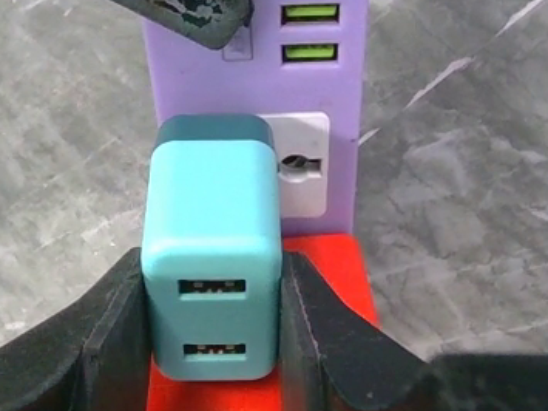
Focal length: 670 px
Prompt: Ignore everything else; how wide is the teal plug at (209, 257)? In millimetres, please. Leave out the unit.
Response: 25

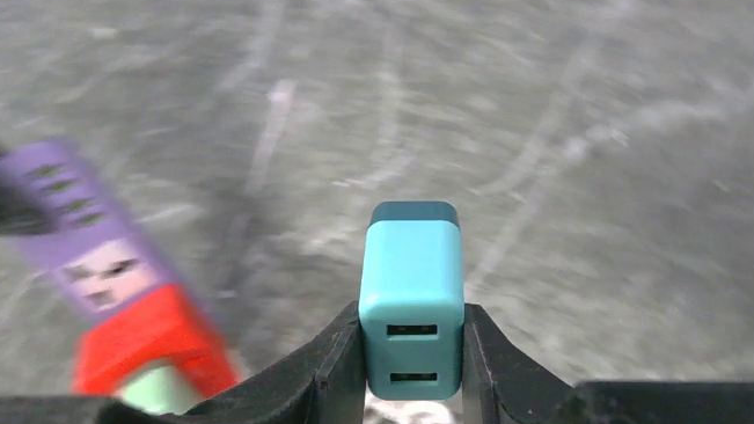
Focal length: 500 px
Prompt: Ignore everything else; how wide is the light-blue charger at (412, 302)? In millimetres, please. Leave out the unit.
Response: 25

